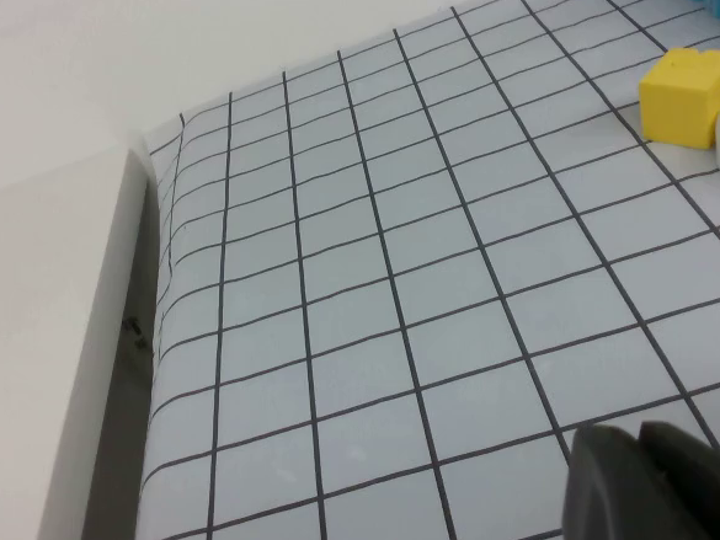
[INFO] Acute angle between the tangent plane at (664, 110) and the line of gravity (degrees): 3
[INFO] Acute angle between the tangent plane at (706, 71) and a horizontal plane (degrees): 3
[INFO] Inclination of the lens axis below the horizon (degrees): 38
